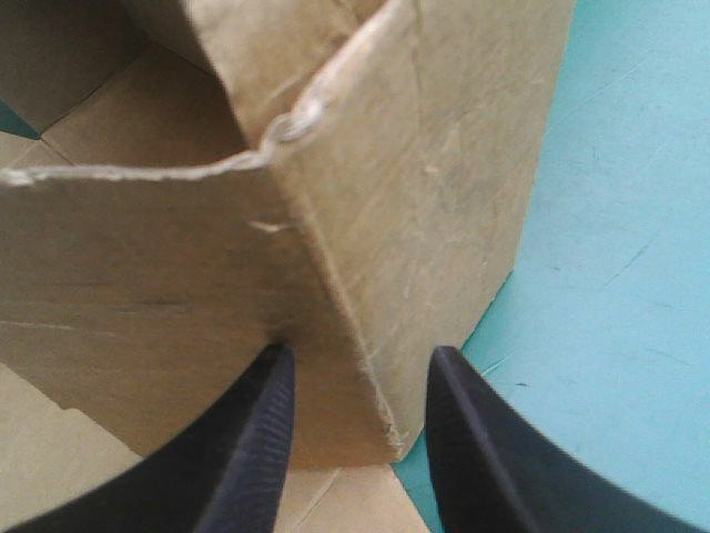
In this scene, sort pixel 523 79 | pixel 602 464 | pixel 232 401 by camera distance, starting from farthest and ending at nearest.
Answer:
pixel 602 464 > pixel 523 79 > pixel 232 401

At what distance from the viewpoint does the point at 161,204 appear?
0.086 metres

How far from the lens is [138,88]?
0.257 meters

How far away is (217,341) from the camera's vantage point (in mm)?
126

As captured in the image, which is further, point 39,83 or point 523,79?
point 39,83

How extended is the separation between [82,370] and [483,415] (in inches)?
4.54

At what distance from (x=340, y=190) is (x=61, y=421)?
0.235m

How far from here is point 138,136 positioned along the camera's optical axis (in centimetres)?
24.9

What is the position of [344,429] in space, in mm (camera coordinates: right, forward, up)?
(-3, 176, -60)

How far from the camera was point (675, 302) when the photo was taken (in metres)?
0.231

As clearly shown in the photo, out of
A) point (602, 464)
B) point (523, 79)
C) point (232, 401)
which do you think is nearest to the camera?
point (232, 401)

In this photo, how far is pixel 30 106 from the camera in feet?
0.760

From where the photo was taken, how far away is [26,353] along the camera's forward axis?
14.7 cm

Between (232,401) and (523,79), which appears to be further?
(523,79)

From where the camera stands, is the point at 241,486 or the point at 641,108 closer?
the point at 241,486

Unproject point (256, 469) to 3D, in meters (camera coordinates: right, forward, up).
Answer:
(-0.015, 0.085, -0.035)

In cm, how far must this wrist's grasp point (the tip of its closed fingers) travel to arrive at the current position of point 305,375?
2.1

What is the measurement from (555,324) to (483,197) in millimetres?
101

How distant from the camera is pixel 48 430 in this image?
0.849 feet

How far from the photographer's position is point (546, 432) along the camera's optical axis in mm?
217

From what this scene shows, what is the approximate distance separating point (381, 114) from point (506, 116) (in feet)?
0.224

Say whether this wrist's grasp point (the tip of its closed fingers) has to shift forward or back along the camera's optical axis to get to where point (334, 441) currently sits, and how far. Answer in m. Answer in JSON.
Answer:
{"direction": "forward", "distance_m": 0.066}

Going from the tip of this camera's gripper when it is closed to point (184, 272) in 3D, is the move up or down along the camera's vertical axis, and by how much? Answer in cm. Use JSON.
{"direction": "up", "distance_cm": 2.6}

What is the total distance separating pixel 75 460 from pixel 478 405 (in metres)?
0.227

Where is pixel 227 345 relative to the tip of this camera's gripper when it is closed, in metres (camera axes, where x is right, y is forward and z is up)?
(-0.031, 0.005, 0.008)

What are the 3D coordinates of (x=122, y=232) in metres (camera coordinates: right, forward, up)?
(-0.039, 0.093, 0.001)

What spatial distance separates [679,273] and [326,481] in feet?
0.562
